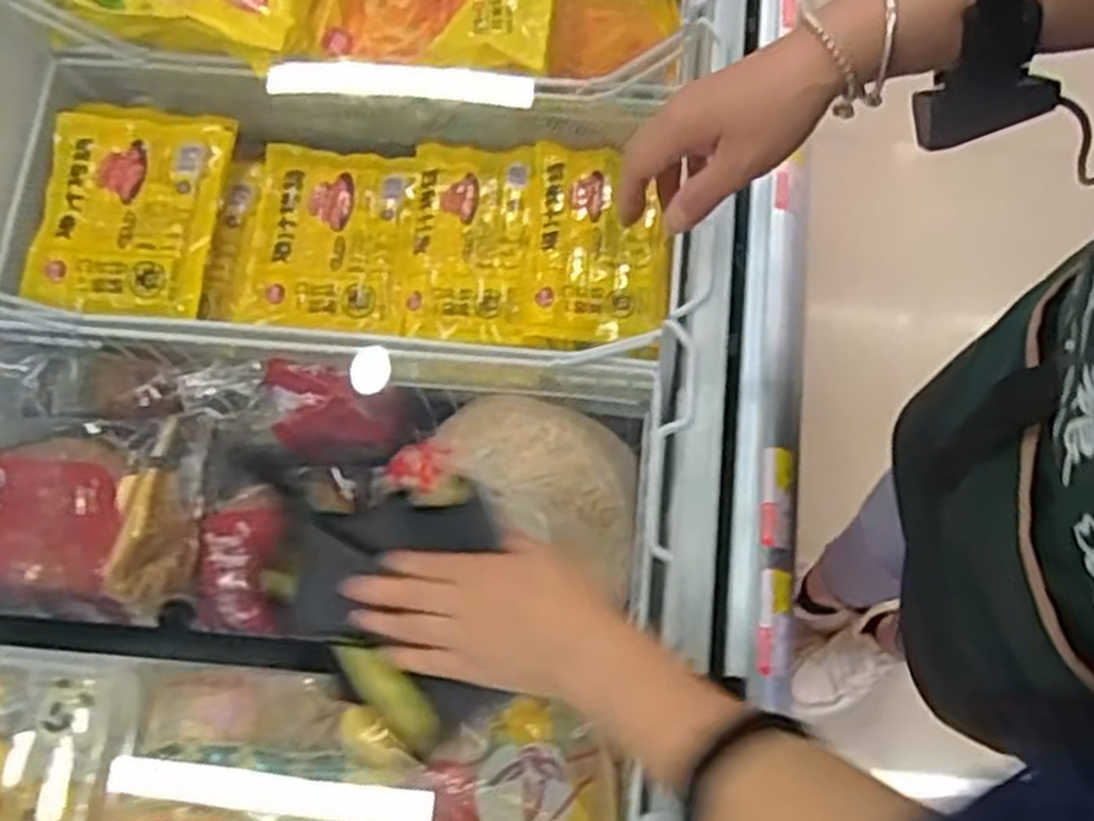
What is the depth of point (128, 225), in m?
0.863
